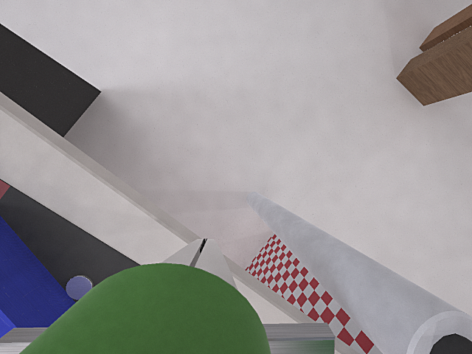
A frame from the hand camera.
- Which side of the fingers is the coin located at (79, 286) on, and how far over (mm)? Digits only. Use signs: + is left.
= 108
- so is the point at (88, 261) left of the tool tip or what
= yep
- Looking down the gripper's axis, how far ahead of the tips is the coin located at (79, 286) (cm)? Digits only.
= 2.0
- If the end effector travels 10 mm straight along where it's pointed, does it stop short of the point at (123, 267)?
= yep
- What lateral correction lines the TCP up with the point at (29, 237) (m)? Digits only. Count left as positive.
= 0.145
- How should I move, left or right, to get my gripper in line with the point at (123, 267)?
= left
